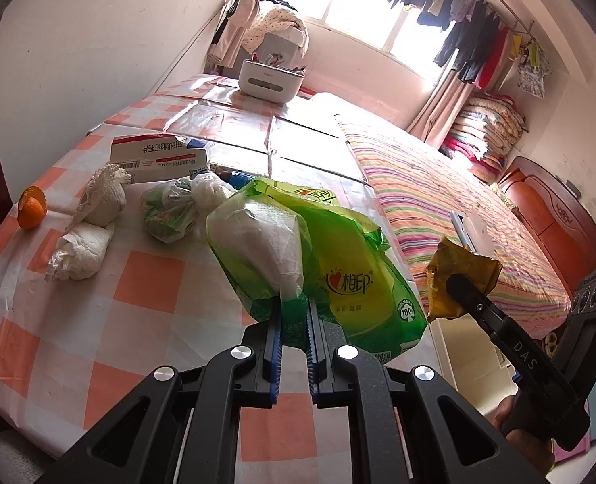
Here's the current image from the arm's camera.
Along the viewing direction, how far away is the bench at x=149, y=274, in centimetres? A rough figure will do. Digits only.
19
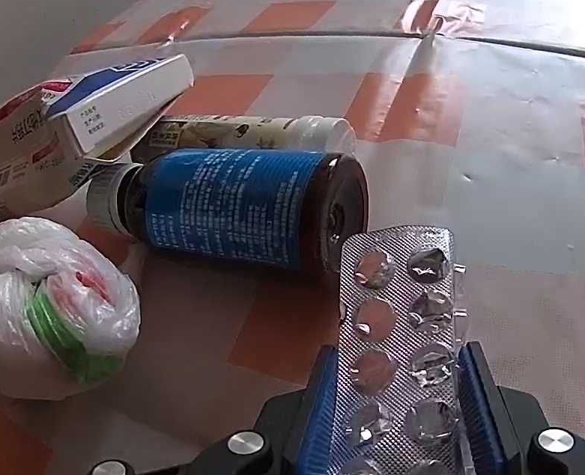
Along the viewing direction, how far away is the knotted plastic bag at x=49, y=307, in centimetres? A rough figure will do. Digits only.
10
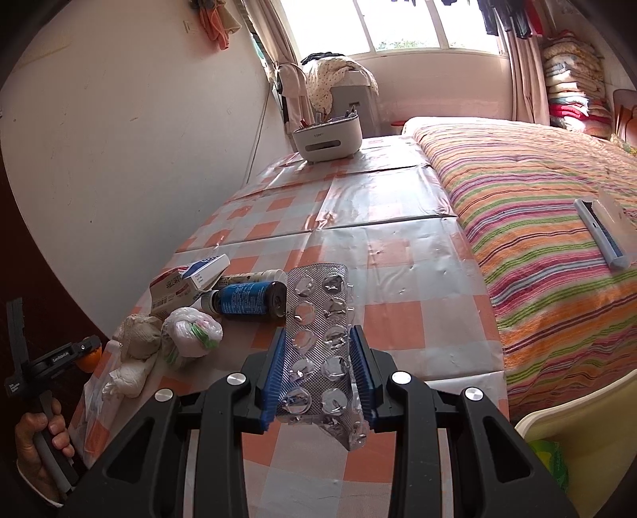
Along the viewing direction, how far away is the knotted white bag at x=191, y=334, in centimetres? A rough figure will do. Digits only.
19
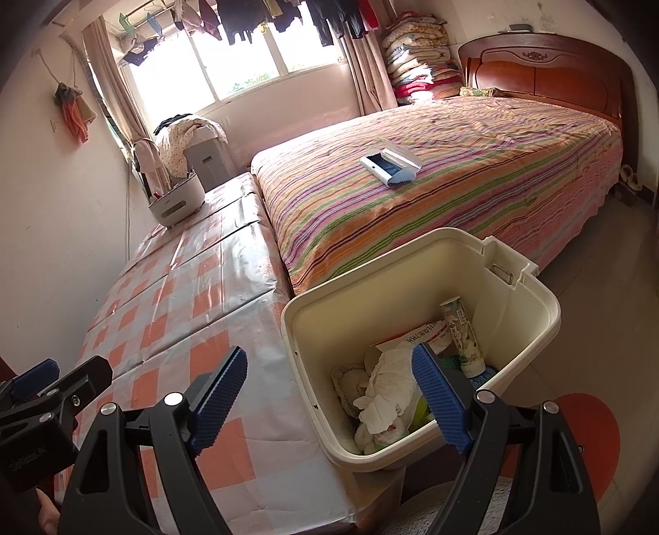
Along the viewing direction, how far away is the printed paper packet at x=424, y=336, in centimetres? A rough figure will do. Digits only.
31
